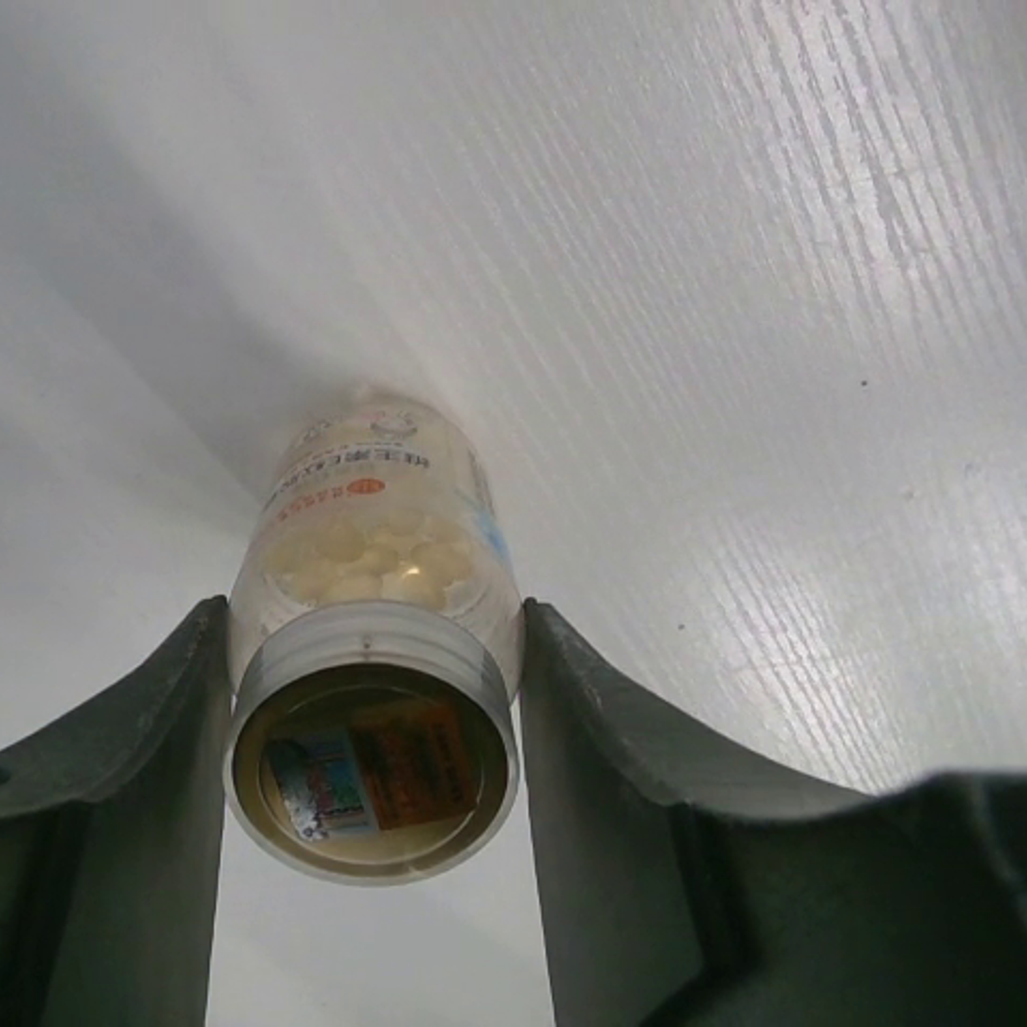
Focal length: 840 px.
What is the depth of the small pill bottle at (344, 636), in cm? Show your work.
Real size ≈ 4.7 cm
Opposite edges: (227, 631), (524, 645)
Apparent size = √((524 - 227)² + (645 - 631)²) = 297 px
Distance = focal length · real size / apparent size = 840 · 4.7 / 297 = 13.3 cm
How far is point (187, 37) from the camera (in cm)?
14.8
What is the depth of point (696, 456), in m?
0.196
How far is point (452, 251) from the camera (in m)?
0.169
